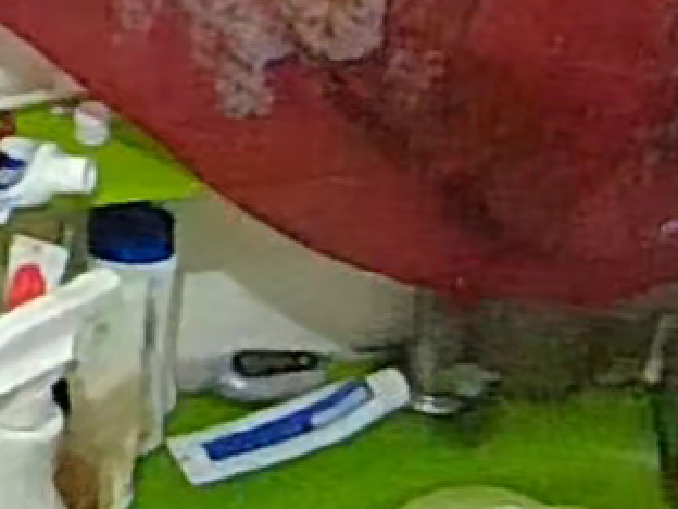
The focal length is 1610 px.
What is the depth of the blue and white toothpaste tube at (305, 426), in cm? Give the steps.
Edges: (178, 469), (410, 388)
True span ≈ 16.2 cm
Span in the image = √((410 − 178)² + (469 − 388)²) = 246 px
Distance from the camera = focal length × true span ÷ span in the image = 1610 × 16.2 ÷ 246 = 106.0 cm
